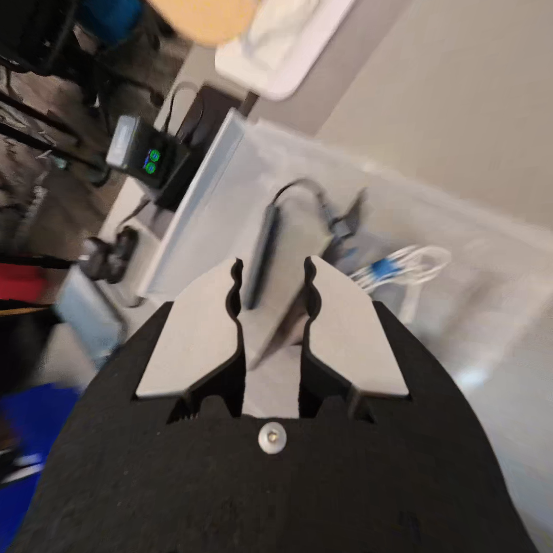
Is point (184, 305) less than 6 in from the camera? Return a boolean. true
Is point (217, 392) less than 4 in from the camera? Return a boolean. true
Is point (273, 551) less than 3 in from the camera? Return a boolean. true
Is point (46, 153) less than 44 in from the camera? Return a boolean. false
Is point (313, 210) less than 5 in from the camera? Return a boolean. false
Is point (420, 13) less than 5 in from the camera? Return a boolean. false
